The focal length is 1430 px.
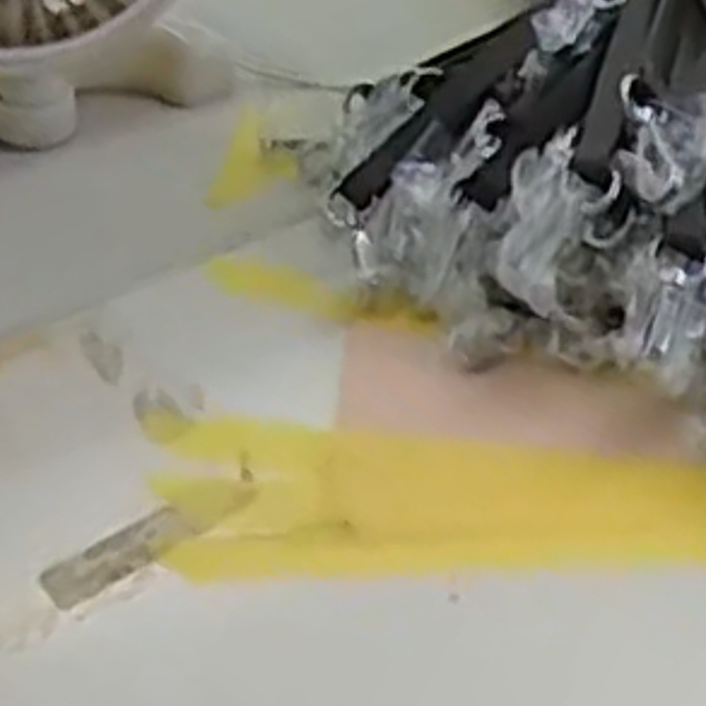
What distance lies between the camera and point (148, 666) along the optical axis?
0.467 meters

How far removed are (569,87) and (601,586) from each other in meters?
0.233

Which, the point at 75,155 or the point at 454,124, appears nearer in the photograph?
the point at 454,124

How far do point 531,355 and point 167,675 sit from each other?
7.95 inches

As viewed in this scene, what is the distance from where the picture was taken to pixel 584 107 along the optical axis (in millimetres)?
601

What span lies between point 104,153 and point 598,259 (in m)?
0.301

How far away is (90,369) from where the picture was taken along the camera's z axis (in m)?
0.579

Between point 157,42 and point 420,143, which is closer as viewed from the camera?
point 420,143

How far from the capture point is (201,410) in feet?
1.859

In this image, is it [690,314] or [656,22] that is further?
[656,22]

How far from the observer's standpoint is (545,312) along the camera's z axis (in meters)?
0.556

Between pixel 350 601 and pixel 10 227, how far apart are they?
0.314 metres

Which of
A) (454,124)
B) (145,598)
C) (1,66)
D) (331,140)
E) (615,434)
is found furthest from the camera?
(1,66)

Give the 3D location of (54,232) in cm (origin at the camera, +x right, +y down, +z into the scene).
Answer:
(-15.0, -6.1, 71.7)

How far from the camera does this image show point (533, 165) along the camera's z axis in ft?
1.866

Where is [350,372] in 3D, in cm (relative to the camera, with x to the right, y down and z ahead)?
(-0.1, 0.7, 57.7)

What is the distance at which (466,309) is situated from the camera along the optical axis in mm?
585

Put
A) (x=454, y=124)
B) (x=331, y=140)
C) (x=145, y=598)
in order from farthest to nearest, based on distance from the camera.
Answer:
(x=331, y=140)
(x=454, y=124)
(x=145, y=598)

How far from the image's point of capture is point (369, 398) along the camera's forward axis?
571mm

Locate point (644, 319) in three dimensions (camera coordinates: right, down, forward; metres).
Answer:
(0.108, -0.013, 0.531)

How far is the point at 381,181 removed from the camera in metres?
0.633

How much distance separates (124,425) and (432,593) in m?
0.149

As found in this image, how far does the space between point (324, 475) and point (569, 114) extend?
191mm
